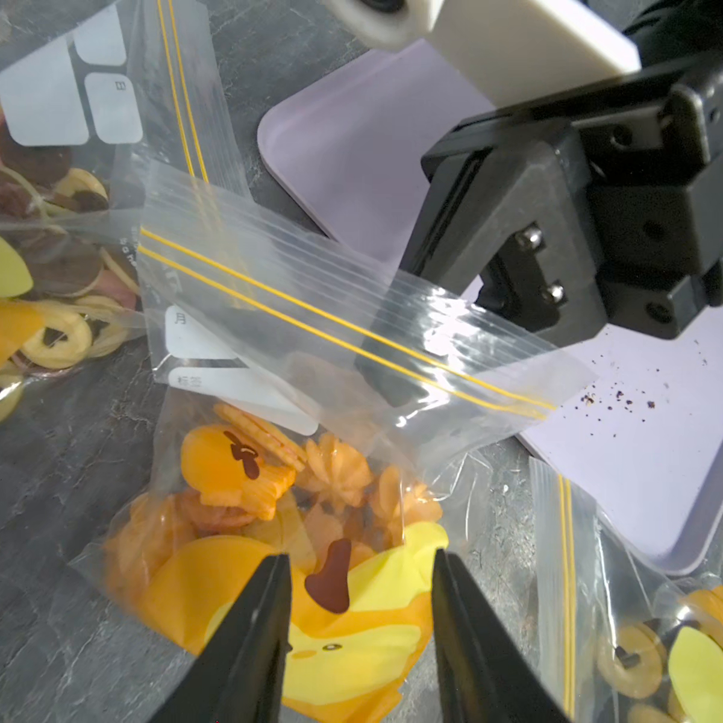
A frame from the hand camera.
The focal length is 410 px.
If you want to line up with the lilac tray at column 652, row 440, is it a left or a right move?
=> Right
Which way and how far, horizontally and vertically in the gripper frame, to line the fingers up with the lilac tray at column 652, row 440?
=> Right: 19.7 centimetres / down: 8.6 centimetres
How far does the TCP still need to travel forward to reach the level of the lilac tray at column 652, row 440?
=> 15.4 centimetres
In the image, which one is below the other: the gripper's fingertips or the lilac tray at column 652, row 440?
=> The gripper's fingertips
